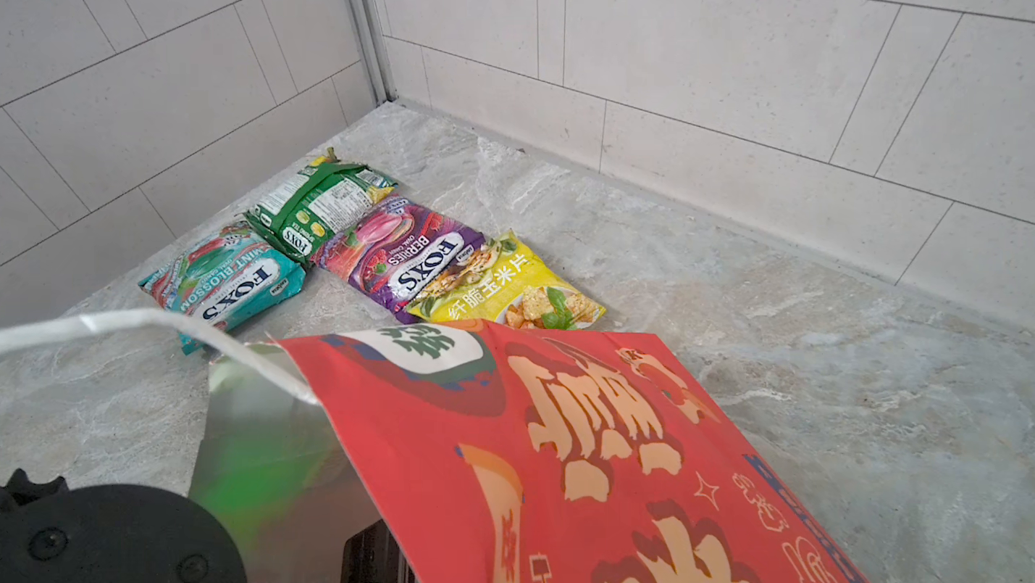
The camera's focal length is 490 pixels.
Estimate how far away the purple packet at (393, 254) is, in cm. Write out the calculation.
Real size ≈ 12.3 cm
Opposite edges: (368, 295), (425, 207)
Apparent size = sqrt((425 - 368)^2 + (295 - 207)^2) = 105 px
Distance from the camera = focal length * real size / apparent size = 490 * 12.3 / 105 = 57.4 cm
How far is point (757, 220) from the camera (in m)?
0.534
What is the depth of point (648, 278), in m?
0.495
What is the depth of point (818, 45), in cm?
41.0
